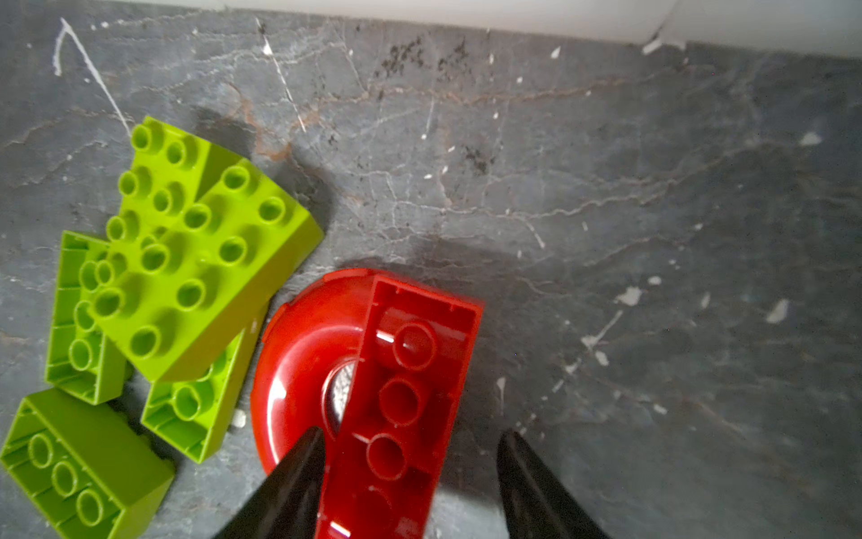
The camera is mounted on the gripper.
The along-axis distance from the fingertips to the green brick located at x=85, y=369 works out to 4 cm.
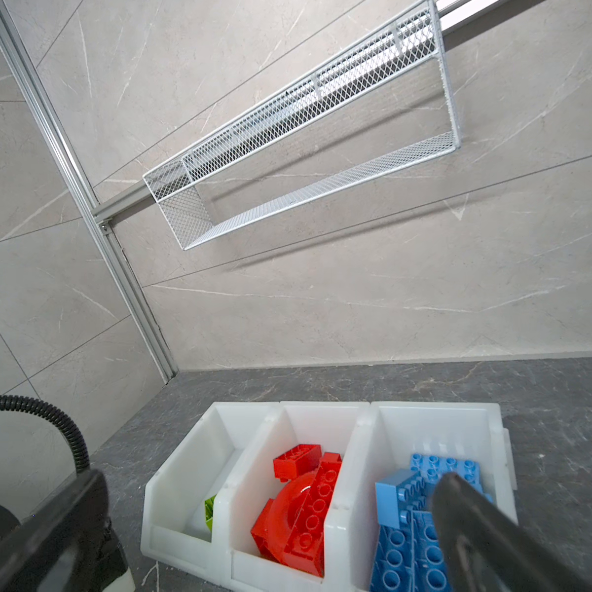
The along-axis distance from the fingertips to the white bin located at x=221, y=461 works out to 27 cm.
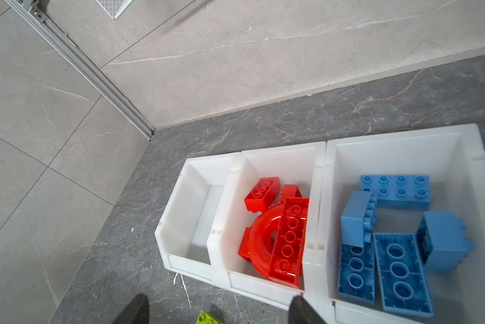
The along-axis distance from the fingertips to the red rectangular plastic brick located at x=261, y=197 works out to 20 cm.
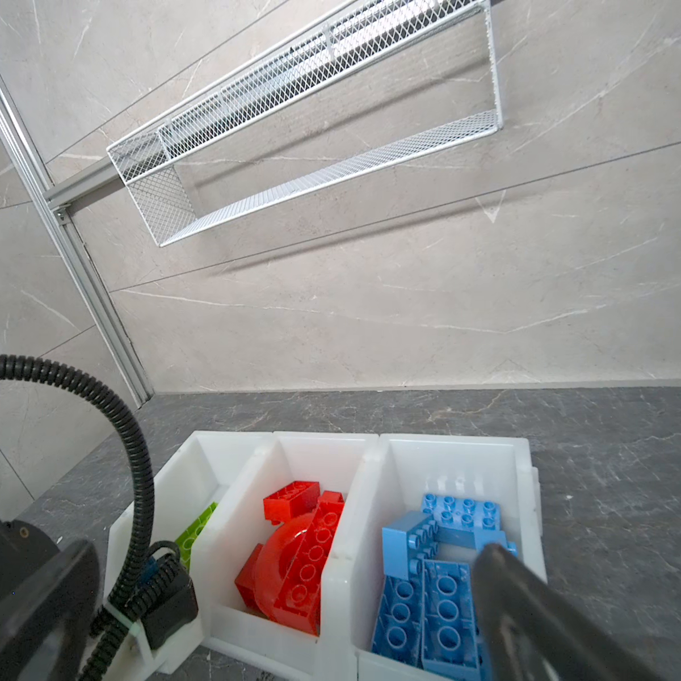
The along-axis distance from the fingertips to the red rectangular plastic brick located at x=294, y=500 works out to 20 cm.
